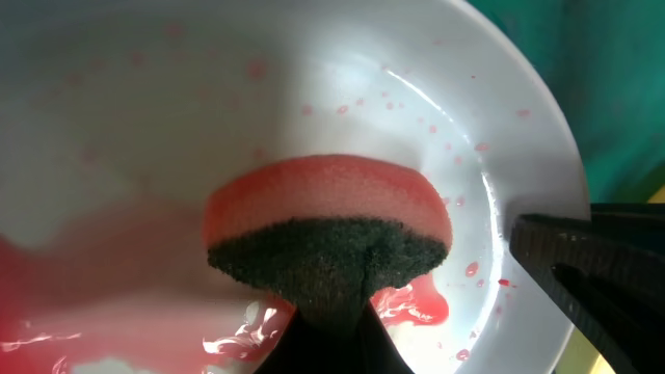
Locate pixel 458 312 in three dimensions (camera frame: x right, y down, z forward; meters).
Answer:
(0.043, 0.043, 0.115)

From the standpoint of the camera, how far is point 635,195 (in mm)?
129

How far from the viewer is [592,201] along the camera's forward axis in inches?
4.81

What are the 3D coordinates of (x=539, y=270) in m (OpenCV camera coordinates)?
(0.058, 0.023, 0.095)

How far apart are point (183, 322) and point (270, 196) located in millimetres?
44

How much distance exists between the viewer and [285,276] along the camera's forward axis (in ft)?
0.26

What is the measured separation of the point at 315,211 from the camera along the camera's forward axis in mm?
81

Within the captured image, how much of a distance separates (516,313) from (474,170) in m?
0.06

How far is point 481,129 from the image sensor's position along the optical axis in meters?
0.09

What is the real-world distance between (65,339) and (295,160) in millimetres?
73

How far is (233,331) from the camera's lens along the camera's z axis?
94 mm

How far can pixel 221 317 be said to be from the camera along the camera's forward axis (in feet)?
0.30

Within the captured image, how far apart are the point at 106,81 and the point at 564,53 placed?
0.384 ft

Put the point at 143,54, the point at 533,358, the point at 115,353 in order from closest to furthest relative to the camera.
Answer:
1. the point at 143,54
2. the point at 115,353
3. the point at 533,358

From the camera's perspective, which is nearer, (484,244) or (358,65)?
(358,65)

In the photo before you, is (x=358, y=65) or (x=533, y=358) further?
(x=533, y=358)

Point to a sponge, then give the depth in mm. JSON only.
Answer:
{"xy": [327, 223], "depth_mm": 80}

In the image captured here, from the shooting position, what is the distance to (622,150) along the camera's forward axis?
11.7 cm
